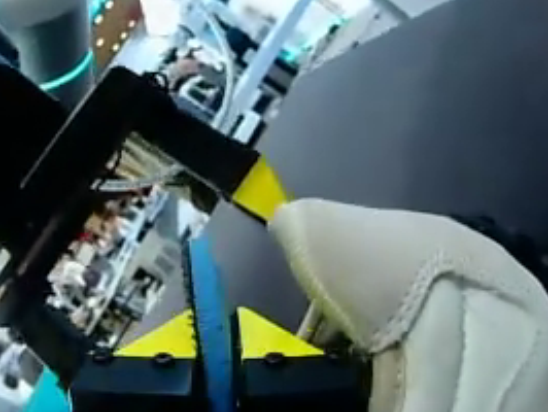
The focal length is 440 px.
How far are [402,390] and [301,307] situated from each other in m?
0.27

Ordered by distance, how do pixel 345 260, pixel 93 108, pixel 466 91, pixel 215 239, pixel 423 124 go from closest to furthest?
1. pixel 345 260
2. pixel 93 108
3. pixel 466 91
4. pixel 423 124
5. pixel 215 239

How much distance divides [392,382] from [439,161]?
22.7 centimetres

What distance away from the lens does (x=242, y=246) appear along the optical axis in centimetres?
60.0

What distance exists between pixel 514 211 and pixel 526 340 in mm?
127

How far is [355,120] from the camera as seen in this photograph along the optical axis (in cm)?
47.8

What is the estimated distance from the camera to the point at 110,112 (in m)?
0.17

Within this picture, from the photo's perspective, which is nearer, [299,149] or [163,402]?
[163,402]

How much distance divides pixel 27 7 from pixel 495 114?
13.19 inches

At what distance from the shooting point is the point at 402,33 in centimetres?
47.2

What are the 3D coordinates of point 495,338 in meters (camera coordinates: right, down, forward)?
(0.051, 0.032, 0.088)

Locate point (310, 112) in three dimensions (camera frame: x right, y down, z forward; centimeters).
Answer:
(5.8, -14.7, 67.7)

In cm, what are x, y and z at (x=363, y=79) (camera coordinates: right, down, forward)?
(11.4, -15.4, 52.0)

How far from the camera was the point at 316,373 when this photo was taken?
0.09 m

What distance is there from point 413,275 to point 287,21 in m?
2.07

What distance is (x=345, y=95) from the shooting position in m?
0.56

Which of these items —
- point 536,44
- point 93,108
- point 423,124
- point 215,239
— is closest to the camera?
point 93,108

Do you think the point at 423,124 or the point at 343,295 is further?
the point at 423,124

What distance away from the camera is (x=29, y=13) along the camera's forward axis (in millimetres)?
263

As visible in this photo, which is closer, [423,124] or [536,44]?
[536,44]

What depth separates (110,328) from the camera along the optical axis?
116.62 inches

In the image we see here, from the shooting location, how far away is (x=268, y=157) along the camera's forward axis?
762mm
